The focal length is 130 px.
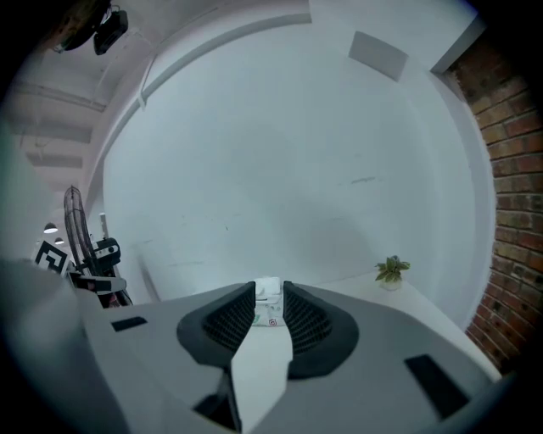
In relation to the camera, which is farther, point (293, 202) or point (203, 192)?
point (203, 192)

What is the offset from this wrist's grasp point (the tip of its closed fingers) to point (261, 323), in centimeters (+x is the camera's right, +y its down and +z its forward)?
(-1.8, 20.5, 15.5)

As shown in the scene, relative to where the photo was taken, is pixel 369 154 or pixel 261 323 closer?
pixel 261 323

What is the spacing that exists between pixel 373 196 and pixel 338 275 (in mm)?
271

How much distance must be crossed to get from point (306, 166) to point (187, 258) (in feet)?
1.960

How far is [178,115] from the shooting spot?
0.436 metres

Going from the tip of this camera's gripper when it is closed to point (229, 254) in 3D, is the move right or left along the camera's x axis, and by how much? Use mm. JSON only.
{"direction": "left", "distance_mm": 147}

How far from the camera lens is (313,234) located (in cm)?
37.6

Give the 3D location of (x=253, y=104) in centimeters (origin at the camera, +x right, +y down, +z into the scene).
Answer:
(-6.7, -40.9, 37.1)

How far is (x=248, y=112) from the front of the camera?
0.378 m

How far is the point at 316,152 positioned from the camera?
352 mm

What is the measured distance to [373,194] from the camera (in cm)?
32.6

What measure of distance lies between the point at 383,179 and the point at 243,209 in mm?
456

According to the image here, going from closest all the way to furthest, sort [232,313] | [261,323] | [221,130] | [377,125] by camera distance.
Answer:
[232,313]
[261,323]
[377,125]
[221,130]

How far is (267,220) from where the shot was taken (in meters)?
0.403

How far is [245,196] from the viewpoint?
412 millimetres

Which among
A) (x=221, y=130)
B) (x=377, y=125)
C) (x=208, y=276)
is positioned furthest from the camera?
(x=208, y=276)

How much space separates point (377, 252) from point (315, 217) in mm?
239

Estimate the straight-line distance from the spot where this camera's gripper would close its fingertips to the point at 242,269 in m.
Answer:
0.372

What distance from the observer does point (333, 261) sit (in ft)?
1.207

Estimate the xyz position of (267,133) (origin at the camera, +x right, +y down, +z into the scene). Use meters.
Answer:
(-0.014, -0.277, 0.375)

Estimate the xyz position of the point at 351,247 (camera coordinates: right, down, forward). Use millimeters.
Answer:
(245, 89, 353)

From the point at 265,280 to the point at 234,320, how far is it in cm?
32.3

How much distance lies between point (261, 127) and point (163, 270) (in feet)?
2.691

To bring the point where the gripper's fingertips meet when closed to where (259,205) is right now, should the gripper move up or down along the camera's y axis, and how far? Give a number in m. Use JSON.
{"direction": "up", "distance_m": 0.093}

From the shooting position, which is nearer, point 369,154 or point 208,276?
point 369,154

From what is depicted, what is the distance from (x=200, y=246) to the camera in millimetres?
468
